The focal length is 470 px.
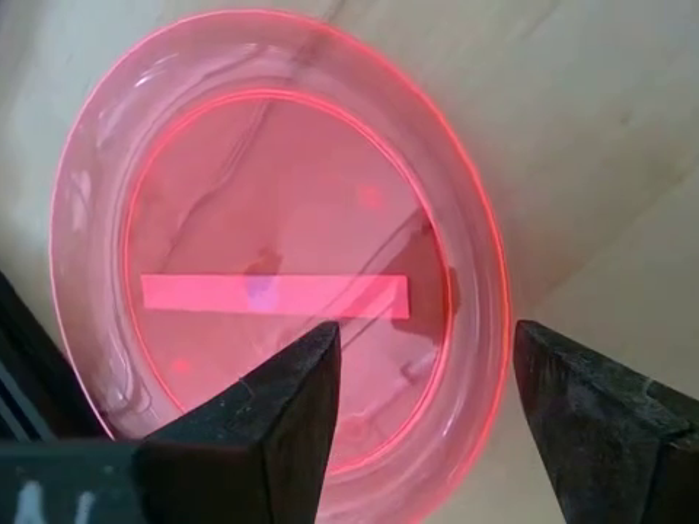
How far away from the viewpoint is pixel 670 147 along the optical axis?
94 mm

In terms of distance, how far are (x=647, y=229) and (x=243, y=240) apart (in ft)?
0.36

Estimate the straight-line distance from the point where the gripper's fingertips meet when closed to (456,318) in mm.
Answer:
17

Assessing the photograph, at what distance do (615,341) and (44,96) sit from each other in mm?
203

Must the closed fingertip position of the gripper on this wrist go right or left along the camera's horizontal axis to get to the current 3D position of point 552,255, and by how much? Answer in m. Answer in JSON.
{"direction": "right", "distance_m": 0.028}

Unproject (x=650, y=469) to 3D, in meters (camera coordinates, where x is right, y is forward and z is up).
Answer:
(0.039, 0.057, -0.027)

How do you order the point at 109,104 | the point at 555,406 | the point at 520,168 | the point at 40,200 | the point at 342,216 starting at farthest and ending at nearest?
1. the point at 40,200
2. the point at 109,104
3. the point at 342,216
4. the point at 520,168
5. the point at 555,406

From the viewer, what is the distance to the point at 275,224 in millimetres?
142

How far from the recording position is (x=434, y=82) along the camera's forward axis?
115mm

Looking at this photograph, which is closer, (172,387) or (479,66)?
(479,66)

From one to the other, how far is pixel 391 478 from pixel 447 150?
0.311 ft

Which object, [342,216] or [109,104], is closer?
[342,216]

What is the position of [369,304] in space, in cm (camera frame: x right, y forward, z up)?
(0.6, 13.2, -1.2)

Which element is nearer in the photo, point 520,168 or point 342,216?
point 520,168

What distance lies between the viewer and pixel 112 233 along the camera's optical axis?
0.570 feet

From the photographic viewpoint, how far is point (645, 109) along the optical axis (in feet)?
0.31

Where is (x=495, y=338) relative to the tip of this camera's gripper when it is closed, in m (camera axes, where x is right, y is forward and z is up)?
(0.018, 0.010, 0.001)

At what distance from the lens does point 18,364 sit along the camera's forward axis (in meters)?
0.19

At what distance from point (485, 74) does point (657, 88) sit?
0.121 ft

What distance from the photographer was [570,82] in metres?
0.10

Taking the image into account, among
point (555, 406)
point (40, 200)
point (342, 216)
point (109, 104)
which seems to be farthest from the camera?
point (40, 200)

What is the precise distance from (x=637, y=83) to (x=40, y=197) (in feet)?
0.66

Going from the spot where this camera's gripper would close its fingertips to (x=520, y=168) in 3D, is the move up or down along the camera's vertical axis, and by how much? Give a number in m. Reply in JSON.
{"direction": "up", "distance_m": 0.042}

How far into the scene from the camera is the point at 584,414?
7.3 cm

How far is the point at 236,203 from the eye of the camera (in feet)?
0.48

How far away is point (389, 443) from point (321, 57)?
109 millimetres

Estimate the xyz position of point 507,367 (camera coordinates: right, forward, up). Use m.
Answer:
(0.041, 0.117, -0.027)
